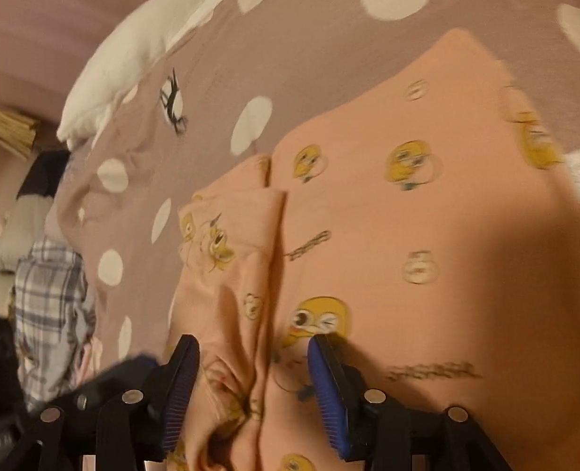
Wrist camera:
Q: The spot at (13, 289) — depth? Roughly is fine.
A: 68 centimetres
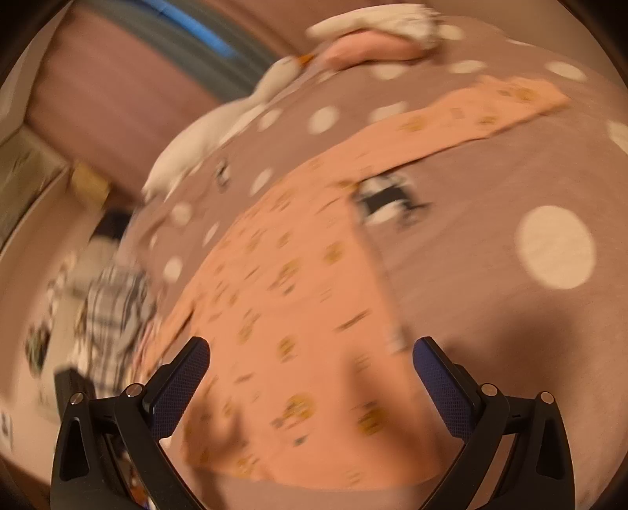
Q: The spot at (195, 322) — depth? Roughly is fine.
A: 41 centimetres
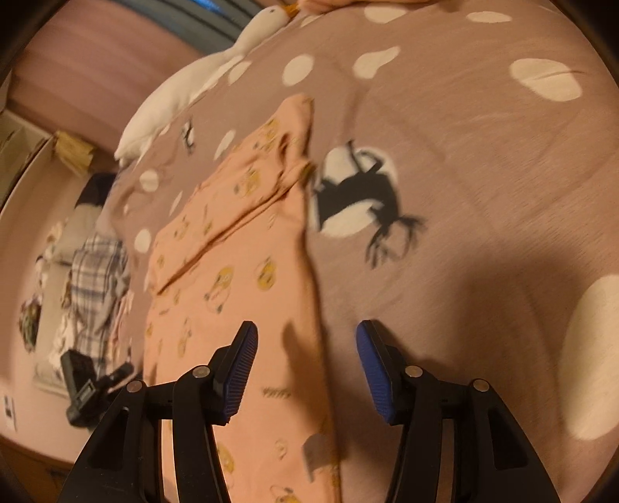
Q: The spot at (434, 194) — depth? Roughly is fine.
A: 11 centimetres
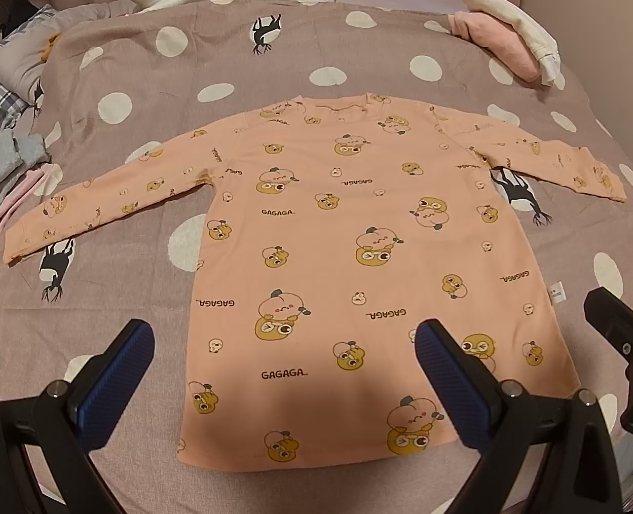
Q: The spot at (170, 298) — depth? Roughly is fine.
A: 26 centimetres
